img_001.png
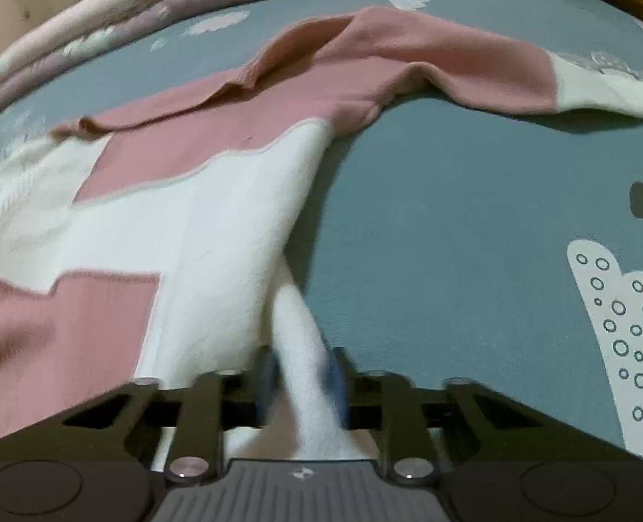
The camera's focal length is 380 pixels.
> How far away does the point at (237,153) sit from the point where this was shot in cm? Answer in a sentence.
From the viewpoint of this photo, the point at (237,153) is 26.4 cm away.
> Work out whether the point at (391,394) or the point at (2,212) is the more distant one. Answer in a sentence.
Of the point at (391,394) and the point at (2,212), the one with the larger depth is the point at (2,212).
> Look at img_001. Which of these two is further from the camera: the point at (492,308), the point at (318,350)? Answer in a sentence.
Comparing the point at (318,350) and the point at (492,308), the more distant object is the point at (492,308).
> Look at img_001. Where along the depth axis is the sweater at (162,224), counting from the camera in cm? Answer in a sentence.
From the lens, the sweater at (162,224) is about 23.3 cm away.
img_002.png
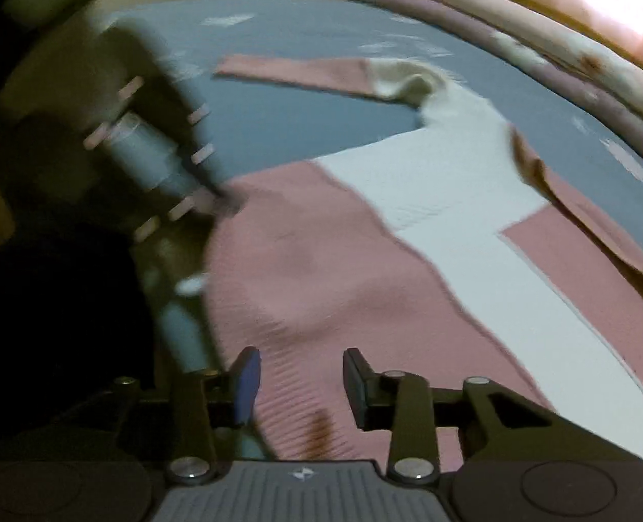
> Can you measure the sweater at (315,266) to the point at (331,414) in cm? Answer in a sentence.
distance from the sweater at (315,266) to the point at (331,414) is roughly 10.2 cm
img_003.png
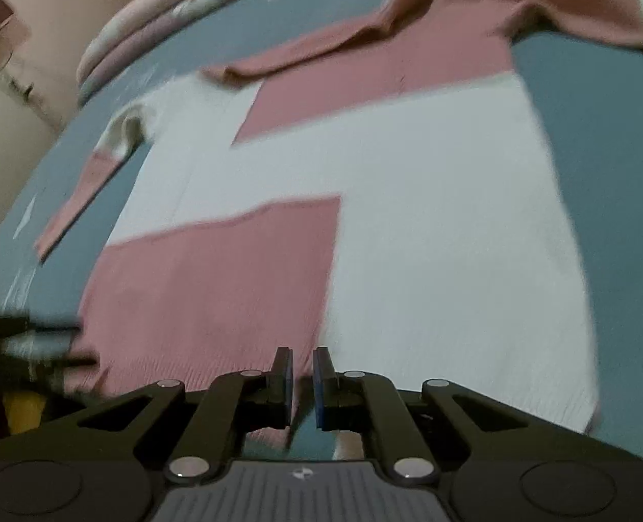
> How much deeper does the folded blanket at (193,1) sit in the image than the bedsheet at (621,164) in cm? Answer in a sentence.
The folded blanket at (193,1) is more remote from the camera than the bedsheet at (621,164) by 73.2 cm.
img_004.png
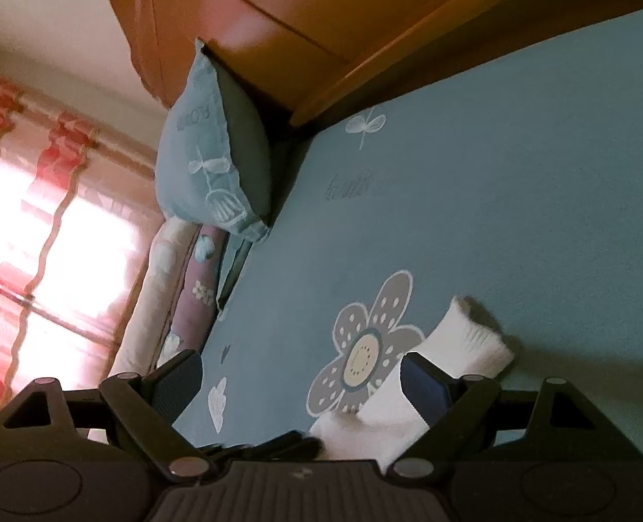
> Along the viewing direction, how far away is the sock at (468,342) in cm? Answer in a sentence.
The distance between the lens and the sock at (468,342) is 18.4 cm.
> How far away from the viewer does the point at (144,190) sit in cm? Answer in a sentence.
The camera sees the point at (144,190) at a depth of 212.0 cm.
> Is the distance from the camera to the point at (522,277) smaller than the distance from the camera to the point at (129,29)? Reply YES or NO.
YES.
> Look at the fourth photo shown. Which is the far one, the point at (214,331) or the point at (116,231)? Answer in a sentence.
Comparing how far the point at (214,331) and the point at (116,231) are from the camera, the farther is the point at (116,231).
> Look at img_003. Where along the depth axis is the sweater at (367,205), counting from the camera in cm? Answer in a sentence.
In camera coordinates, the sweater at (367,205) has a depth of 24.7 cm.
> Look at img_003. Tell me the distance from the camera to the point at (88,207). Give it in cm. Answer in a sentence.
From where the picture was taken, the point at (88,207) is about 50.2 cm away.
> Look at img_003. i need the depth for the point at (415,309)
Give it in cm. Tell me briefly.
The depth at the point at (415,309) is 19.6 cm.
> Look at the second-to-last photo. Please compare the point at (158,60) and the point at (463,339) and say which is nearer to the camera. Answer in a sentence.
Of the point at (158,60) and the point at (463,339), nearest the camera position is the point at (463,339).
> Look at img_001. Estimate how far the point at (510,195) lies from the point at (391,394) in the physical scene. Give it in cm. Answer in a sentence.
The vector from the point at (391,394) to the point at (510,195) has a length of 16.9 cm.
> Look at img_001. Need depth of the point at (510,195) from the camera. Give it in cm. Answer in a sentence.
From the lens, the point at (510,195) is about 20.5 cm away.
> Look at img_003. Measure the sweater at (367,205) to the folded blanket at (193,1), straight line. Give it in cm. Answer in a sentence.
Between the sweater at (367,205) and the folded blanket at (193,1), the distance is 108.4 cm.
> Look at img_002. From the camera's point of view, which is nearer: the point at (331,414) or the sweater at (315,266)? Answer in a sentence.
Out of the point at (331,414) and the sweater at (315,266), closest to the camera is the point at (331,414).
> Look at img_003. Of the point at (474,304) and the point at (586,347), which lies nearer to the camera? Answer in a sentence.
Between the point at (586,347) and the point at (474,304), the nearer to the camera turns out to be the point at (586,347).
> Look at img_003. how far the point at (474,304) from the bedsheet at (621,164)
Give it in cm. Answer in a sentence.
The real-world distance between the point at (474,304) and the bedsheet at (621,164) is approximately 14.0 cm.
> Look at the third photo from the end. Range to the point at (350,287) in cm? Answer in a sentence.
The range from the camera to the point at (350,287) is 24.8 cm.
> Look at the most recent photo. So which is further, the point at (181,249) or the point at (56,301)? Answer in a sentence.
Given the point at (181,249) and the point at (56,301), the farther one from the lens is the point at (56,301).
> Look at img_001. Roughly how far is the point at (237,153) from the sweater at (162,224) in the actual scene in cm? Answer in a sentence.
The real-world distance between the point at (237,153) and the sweater at (162,224) is approximately 7.6 cm.
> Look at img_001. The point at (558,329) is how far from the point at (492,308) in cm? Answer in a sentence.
From the point at (492,308) to the point at (558,329) it is 3.4 cm.
